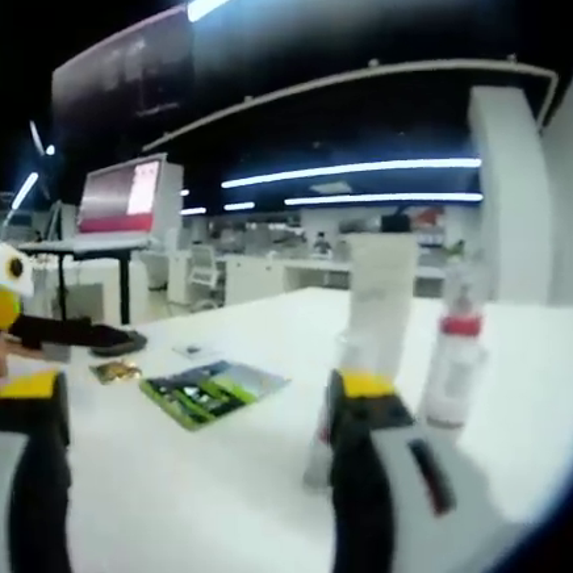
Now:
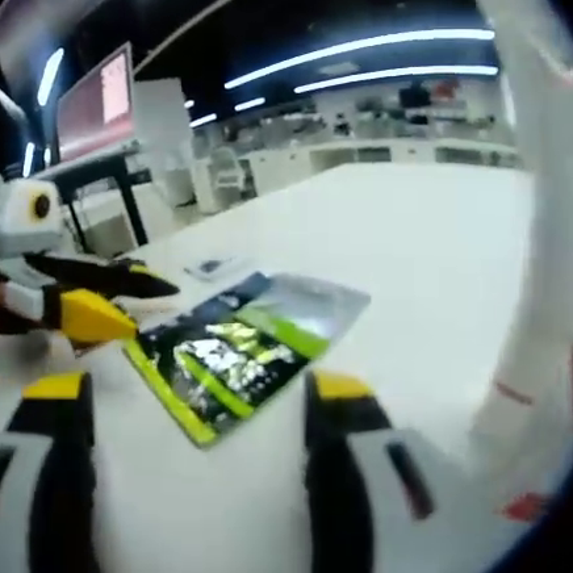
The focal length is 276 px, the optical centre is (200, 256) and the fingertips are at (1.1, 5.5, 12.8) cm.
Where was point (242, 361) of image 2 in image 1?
[210, 399]
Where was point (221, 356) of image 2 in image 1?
[200, 395]
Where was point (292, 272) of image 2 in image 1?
[249, 364]
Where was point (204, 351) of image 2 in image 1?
[189, 393]
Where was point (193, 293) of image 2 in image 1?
[178, 364]
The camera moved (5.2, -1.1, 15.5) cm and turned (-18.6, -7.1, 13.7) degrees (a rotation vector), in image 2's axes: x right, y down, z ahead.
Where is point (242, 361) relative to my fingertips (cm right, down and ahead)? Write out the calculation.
Same point in image 1: (210, 399)
Lens distortion: too large to triangulate
Depth: about 16.6 cm
Right of the camera: about 2.7 cm
Down from the camera: about 6.7 cm
Offset = (right, down, depth) - fingertips = (2.7, 6.7, 16.6) - (1.1, 5.5, 12.8) = (1.6, 1.2, 3.8) cm
If I closed now, would that point be between the fingertips? no
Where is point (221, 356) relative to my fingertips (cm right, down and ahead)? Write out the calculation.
Same point in image 1: (200, 395)
Lens distortion: too large to triangulate
Depth: about 17.5 cm
Right of the camera: about 1.4 cm
Down from the camera: about 6.7 cm
Offset = (right, down, depth) - fingertips = (1.4, 6.7, 17.5) - (1.1, 5.5, 12.8) = (0.3, 1.2, 4.7) cm
If I closed now, would that point be between the fingertips? no
